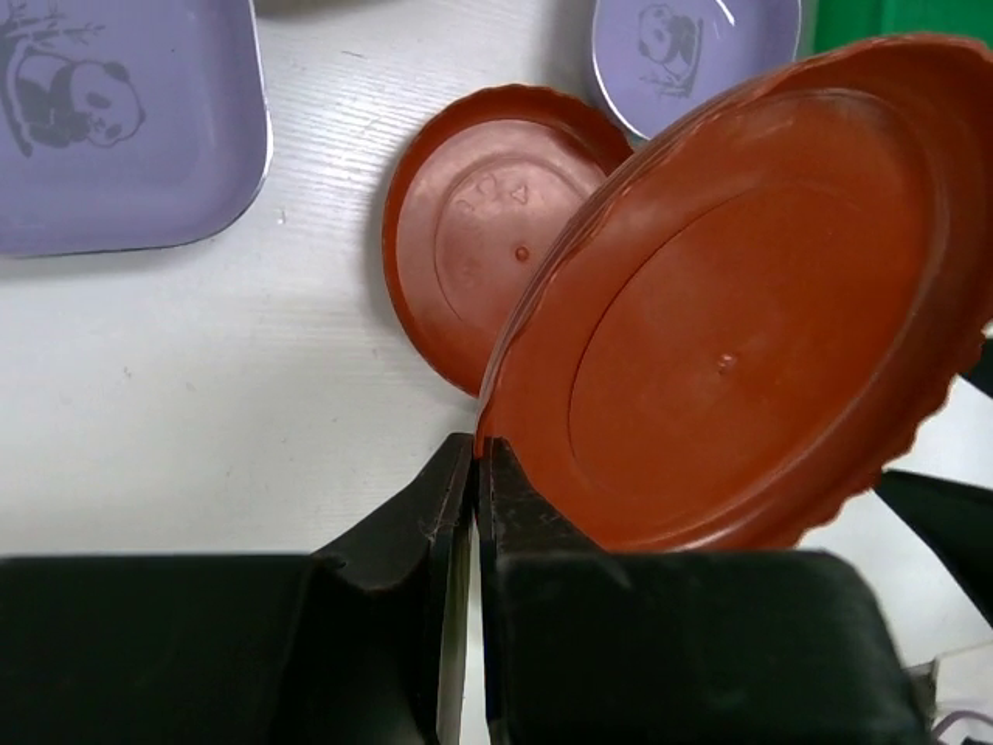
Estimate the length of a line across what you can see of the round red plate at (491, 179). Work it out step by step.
Real size ~ 15.1 cm
Edge pixels: (405, 328), (556, 93)
Size in pixels = sqrt((556 - 405)**2 + (328 - 93)**2) = 279 px
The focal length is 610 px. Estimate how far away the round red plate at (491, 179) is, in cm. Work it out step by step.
Depth = focal length * real size / size in pixels = 610 * 15.1 / 279 = 33.0 cm
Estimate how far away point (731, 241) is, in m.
0.145
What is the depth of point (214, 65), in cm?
26.8
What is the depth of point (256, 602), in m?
0.032
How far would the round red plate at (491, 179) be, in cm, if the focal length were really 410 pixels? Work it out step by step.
Depth = focal length * real size / size in pixels = 410 * 15.1 / 279 = 22.2 cm
